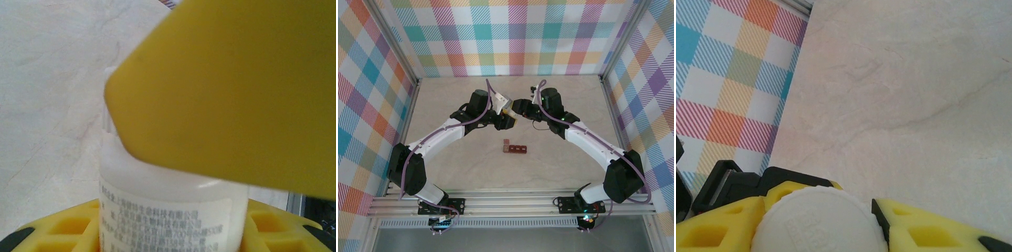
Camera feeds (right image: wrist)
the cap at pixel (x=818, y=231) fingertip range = 1.5 centimetres
